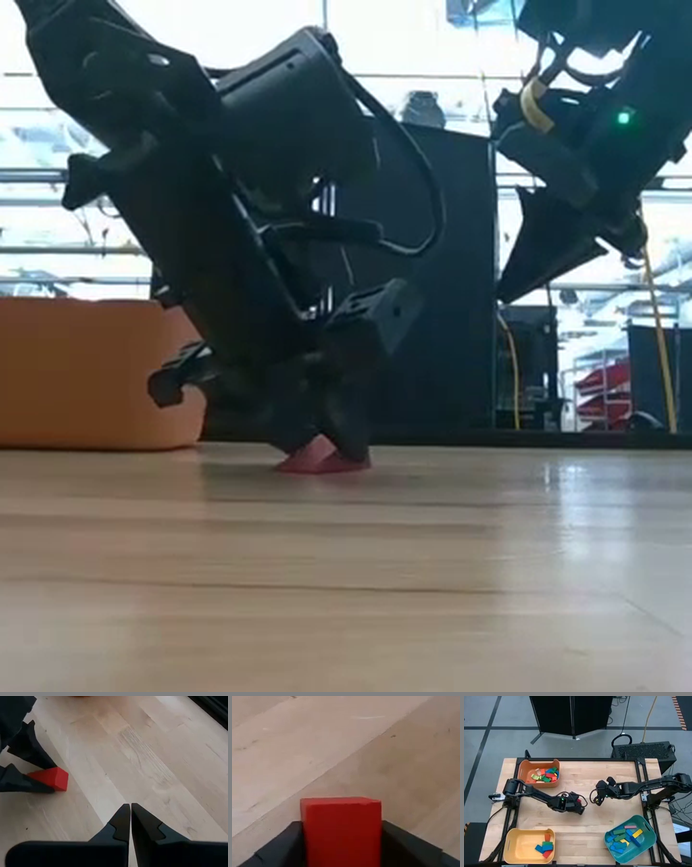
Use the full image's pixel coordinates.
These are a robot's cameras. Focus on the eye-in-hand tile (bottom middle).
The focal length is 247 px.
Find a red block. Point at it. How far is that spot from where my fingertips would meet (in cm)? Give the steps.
Where the fingertips would meet: pixel (336, 835), depth ≈ 11.0 cm
Red block: pixel (341, 859), depth ≈ 9.0 cm
Forward = object depth - fingertip depth = 9.0 - 11.0 = -2.0 cm
Right of the fingertips ≈ 0.0 cm
Down from the fingertips ≈ 0.5 cm
Distance = √(forward² + right² + down²) = √((-2.0)² + 0.0² + 0.5²) = 2.1 cm
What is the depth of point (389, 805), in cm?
11.7
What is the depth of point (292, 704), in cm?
12.9
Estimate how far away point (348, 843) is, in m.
0.090
